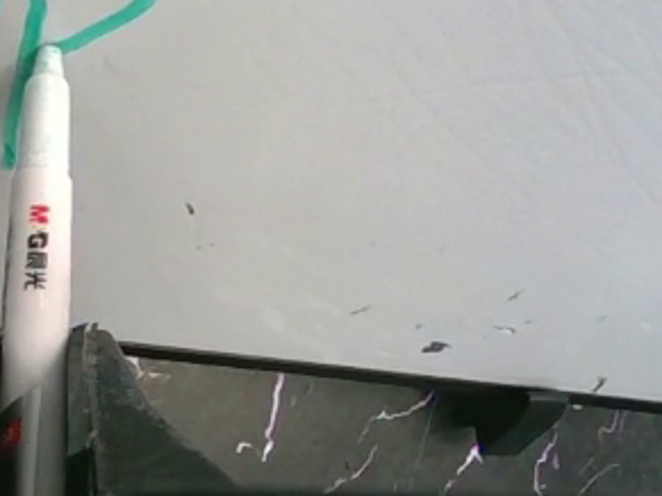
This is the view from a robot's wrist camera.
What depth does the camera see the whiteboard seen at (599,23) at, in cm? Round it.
19 centimeters
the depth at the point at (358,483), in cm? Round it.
31 centimeters
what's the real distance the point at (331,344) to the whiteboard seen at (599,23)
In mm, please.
113 millimeters
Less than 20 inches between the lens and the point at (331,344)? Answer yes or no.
yes
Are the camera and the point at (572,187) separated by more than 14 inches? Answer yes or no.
no
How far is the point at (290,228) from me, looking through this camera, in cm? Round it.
23 centimeters
